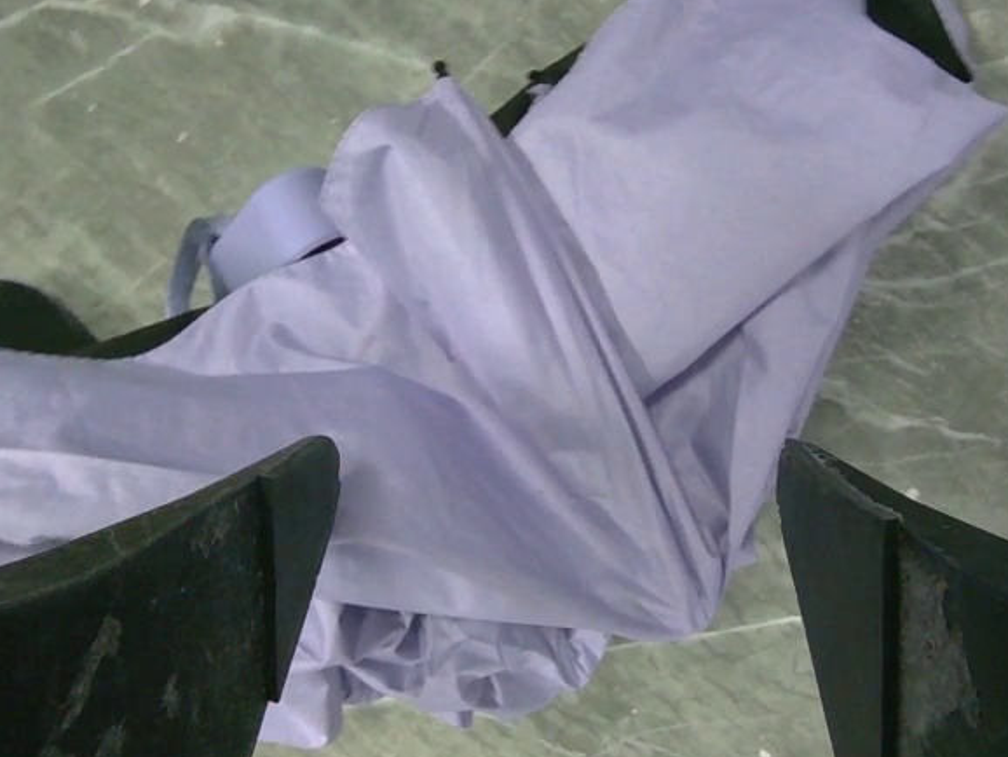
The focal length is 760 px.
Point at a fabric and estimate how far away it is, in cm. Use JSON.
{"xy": [565, 330], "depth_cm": 17.4}
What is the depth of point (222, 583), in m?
0.101
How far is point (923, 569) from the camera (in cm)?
8.4
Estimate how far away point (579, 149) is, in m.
0.183
